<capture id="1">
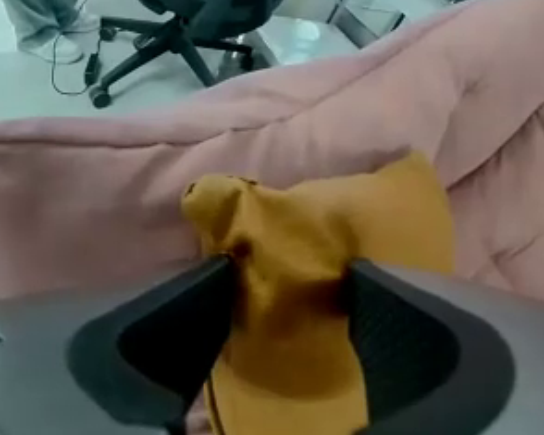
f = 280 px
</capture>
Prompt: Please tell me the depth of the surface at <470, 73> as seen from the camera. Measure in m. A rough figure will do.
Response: 0.20 metres

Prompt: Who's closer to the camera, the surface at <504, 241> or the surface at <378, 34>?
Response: The surface at <504, 241>

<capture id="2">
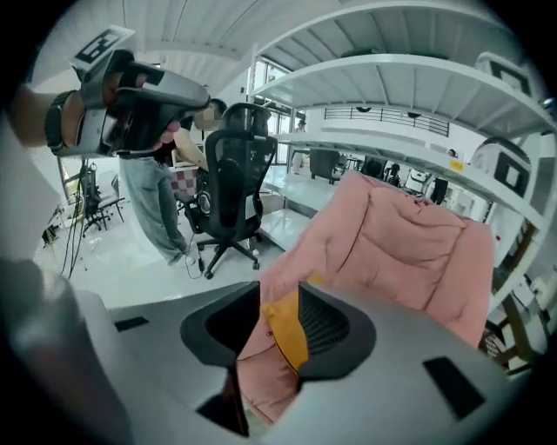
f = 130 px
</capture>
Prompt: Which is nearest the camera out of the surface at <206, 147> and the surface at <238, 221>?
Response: The surface at <206, 147>

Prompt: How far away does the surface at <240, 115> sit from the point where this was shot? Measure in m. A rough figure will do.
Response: 0.52 metres

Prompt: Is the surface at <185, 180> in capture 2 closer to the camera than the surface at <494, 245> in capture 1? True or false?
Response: False

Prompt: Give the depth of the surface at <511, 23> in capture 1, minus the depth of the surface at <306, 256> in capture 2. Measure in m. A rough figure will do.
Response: -0.21 metres

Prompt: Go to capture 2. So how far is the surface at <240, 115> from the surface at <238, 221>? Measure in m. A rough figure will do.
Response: 0.60 metres

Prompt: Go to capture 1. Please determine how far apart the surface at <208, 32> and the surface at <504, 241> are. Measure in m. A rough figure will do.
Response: 0.77 metres

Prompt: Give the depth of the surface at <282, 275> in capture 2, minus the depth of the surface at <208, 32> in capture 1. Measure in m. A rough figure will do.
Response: -0.27 metres

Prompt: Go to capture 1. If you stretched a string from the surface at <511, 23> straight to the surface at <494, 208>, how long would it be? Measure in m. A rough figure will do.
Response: 0.22 metres

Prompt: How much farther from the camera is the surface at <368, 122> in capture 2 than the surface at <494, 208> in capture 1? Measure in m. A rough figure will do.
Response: 3.93 metres

